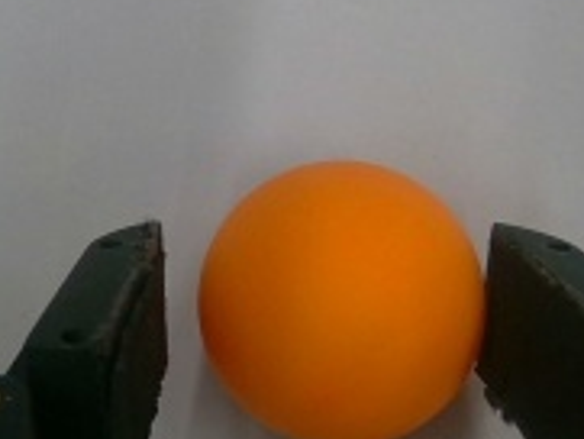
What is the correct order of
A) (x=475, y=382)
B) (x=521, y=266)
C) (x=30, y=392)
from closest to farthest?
(x=30, y=392) < (x=521, y=266) < (x=475, y=382)

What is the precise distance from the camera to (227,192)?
0.131m

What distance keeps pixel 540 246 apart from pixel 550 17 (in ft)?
0.199

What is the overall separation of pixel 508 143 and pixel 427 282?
49 mm

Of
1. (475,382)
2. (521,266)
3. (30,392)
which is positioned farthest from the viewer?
(475,382)

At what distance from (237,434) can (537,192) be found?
0.068 metres

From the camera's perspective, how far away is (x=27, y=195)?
135mm

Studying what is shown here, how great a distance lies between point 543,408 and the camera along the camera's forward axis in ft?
0.265

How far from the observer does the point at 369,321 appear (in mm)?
88

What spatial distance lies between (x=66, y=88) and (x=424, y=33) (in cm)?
7.0

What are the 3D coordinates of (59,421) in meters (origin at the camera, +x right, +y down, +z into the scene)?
(-0.022, 0.019, 0.066)

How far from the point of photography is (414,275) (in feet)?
0.291

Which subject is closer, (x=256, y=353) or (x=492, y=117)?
(x=256, y=353)

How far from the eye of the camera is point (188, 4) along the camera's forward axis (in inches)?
5.44

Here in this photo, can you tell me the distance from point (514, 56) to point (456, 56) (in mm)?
10

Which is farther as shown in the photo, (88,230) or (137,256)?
(88,230)

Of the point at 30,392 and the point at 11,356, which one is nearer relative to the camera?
the point at 30,392

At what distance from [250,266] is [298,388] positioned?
0.066 ft

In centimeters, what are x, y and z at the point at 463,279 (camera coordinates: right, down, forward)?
(2.0, 0.7, 8.3)

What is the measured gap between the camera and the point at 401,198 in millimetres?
85

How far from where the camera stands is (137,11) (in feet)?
0.456

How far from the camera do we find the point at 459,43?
0.432ft

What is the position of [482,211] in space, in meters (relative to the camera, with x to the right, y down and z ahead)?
(0.034, -0.001, 0.126)
